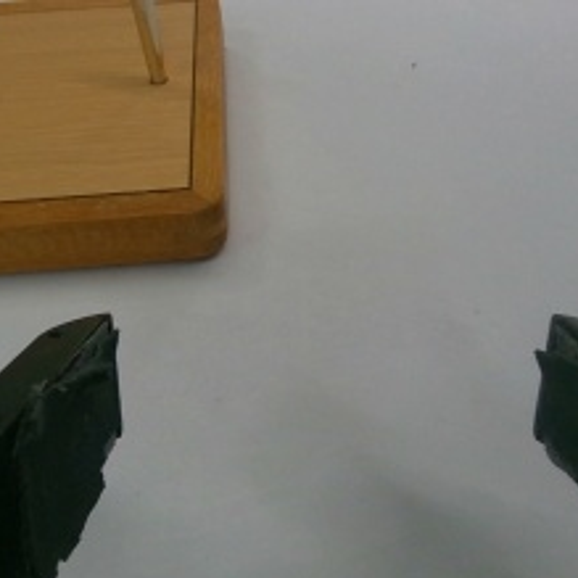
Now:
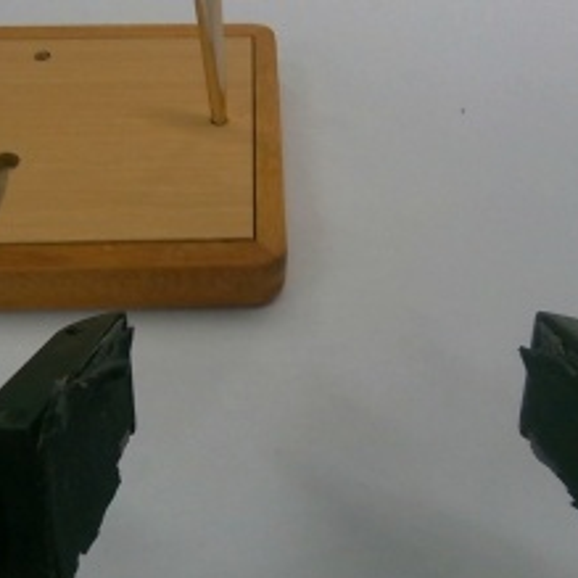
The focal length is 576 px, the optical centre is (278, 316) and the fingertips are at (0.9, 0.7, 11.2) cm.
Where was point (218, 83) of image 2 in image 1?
[152, 44]
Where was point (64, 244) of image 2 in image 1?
out of view
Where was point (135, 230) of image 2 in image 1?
[69, 186]
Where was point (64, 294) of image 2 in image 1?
[1, 255]
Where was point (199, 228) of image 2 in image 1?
[133, 181]
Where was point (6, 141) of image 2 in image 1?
out of view
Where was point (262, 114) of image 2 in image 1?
[202, 72]
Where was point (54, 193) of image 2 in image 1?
out of view
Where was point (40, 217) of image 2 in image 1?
out of view
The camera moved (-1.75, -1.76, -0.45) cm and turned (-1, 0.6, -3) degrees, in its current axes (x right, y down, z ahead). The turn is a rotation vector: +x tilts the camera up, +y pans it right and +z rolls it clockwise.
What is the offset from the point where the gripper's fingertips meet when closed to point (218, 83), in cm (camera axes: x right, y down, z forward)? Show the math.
Match in image 1: (152, 44)
Lens distortion: small
Without the rotation = (152, 44) rotated by (1, -0.6, 3) degrees = (159, 25)
Parallax in x = 159 - 218 = -59 px
Pixels from centre = 159 - 278 = -119 px
Depth = (focal length × move right - pixels from centre × move ahead) / parallax = (576 × (-1.75) - (-119) × (-0.45)) / (-59) = (-1008 - 53.55) / (-59) = -1061.55 / (-59) = 18.0 cm
Right of the camera = (x - centre x) × depth / focal length = (218 - 278) × 18.0 / 576 = -1.9 cm
Down from the camera = (y - centre y) × depth / focal length = (83 - 316) × 18.0 / 576 = -7.3 cm
Offset = (right, down, depth) - fingertips = (-1.9, -7.3, 18.0) - (0.9, 0.7, 11.2) = (-2.8, -8.0, 6.8) cm
Would closing now pinch that exact spot? no
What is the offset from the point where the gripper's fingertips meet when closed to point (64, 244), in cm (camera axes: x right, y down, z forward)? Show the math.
Match in image 1: out of view, so can't triangulate
Estimated depth ≈ 16.1 cm
Right of the camera = (x - centre x) × depth / focal length = (64 - 278) × 16.1 / 576 = -6.0 cm
Down from the camera = (y - centre y) × depth / focal length = (244 - 316) × 16.1 / 576 = -2.0 cm
Offset = (right, down, depth) - fingertips = (-6.0, -2.0, 16.1) - (0.9, 0.7, 11.2) = (-6.9, -2.7, 4.9) cm
Would closing now pinch that exact spot? no
